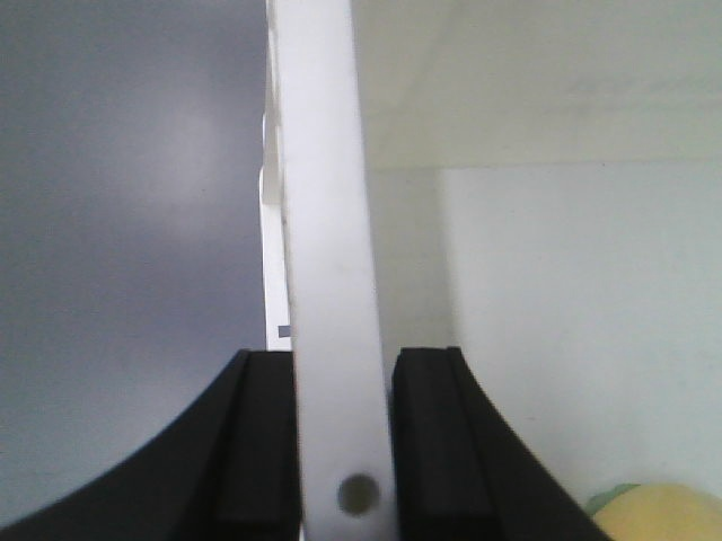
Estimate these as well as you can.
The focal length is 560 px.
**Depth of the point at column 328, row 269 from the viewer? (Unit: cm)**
I'd say 8.5 centimetres.

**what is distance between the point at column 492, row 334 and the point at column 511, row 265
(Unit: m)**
roughly 0.044 metres

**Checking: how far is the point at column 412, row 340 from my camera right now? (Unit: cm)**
Estimated at 31.4 centimetres.

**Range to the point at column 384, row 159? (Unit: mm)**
It's roughly 324 millimetres from the lens.

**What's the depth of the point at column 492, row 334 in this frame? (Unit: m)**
Approximately 0.316 metres.

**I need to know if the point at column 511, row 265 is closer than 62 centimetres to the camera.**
yep

